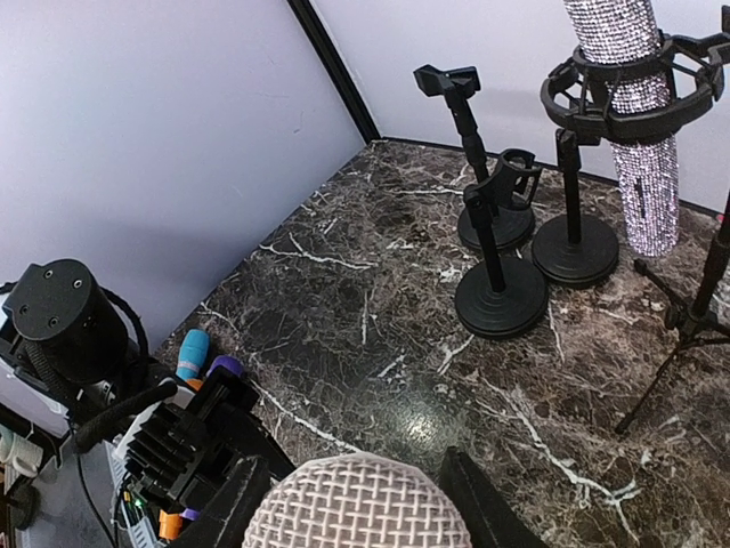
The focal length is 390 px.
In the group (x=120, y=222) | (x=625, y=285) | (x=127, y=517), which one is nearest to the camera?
(x=625, y=285)

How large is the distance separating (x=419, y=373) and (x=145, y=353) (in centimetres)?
28.8

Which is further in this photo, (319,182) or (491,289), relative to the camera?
(319,182)

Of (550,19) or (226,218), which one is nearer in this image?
(550,19)

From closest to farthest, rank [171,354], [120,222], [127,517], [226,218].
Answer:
1. [127,517]
2. [120,222]
3. [171,354]
4. [226,218]

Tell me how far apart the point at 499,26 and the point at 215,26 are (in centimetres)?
49.8

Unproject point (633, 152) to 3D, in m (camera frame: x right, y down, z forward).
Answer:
(0.141, -0.062, 0.157)

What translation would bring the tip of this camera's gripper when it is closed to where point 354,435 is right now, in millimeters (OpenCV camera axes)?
(-1, 124, 313)

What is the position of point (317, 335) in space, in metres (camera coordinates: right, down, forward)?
(-0.050, 0.081, 0.530)

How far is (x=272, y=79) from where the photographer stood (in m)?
0.71

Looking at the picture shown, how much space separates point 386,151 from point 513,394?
57.6 centimetres

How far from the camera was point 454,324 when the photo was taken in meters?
0.45

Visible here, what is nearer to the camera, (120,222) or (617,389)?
(617,389)

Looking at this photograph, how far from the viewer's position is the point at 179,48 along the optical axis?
0.57 meters

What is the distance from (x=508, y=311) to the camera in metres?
0.40

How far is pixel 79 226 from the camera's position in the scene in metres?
0.57

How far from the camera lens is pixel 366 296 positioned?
0.54 m

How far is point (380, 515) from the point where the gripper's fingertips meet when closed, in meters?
0.04

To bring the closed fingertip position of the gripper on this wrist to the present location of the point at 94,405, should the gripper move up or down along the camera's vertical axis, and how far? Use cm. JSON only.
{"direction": "down", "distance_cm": 3.7}

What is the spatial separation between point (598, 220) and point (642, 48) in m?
0.35

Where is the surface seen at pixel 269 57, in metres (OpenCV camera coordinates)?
(-0.169, -0.433, 0.686)

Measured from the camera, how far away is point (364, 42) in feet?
2.18

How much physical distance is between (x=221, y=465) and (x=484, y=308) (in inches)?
12.43

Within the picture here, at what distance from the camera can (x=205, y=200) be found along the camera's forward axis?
70.9 cm

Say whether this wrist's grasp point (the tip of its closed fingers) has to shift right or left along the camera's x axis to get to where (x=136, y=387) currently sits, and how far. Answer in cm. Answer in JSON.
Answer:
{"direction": "left", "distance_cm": 14.1}

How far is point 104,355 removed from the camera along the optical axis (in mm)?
196

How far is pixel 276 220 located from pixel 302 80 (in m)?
0.31
